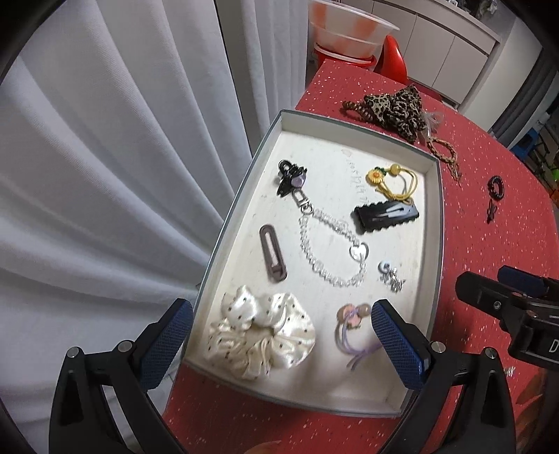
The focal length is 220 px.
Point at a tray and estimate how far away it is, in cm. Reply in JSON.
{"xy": [435, 244], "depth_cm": 19.0}
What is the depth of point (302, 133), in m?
0.26
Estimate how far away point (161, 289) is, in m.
0.42
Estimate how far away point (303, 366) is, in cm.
17.8
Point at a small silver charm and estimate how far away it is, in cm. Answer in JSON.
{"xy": [391, 274], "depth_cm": 19.9}
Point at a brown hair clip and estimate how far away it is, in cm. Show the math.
Pixel: (273, 252)
Endpoints: (265, 224), (279, 282)
Span in the image = √((279 - 265)² + (282 - 224)²) = 60 px
True span ≈ 5.9 cm
Depth = focal length · true span / span in the image = 220 · 5.9 / 60 = 21.6 cm
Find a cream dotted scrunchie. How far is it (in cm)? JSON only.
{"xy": [260, 337], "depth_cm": 17.3}
